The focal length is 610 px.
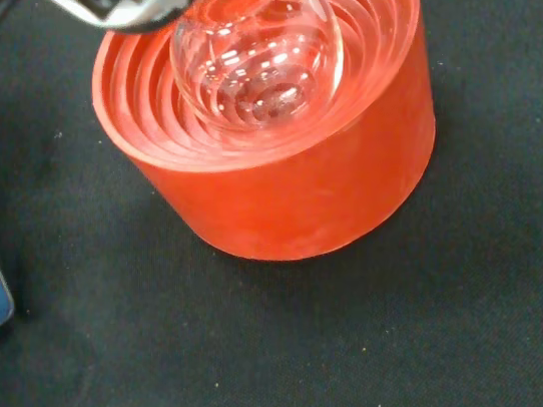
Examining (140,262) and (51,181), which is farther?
(51,181)

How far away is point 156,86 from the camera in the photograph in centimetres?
18.9

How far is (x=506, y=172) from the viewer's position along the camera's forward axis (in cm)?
18.2

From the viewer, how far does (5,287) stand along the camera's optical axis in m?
0.20

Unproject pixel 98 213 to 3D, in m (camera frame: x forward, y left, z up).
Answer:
(0.219, 0.061, -0.003)

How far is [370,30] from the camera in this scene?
0.560 ft

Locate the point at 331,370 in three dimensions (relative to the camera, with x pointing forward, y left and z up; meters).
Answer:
(0.168, -0.016, -0.046)

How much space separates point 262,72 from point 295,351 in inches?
3.09

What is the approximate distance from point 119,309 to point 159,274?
0.055 feet

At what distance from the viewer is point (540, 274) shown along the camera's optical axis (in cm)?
16.5

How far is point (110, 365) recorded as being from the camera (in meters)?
0.19

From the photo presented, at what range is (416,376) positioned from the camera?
0.16 meters

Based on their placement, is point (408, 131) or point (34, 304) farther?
point (34, 304)

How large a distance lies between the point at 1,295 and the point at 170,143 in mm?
75

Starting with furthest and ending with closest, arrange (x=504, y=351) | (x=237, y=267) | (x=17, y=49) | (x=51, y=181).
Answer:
(x=17, y=49) → (x=51, y=181) → (x=237, y=267) → (x=504, y=351)

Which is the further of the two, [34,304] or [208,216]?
[34,304]

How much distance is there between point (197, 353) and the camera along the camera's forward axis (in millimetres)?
182

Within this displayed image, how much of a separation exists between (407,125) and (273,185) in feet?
0.14

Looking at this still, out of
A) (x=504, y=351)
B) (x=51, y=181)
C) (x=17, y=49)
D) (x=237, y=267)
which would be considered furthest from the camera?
(x=17, y=49)

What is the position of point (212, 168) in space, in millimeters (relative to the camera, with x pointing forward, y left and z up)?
(149, 14, 8)

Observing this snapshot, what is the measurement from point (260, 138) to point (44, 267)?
0.312 ft

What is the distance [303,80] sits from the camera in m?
0.17
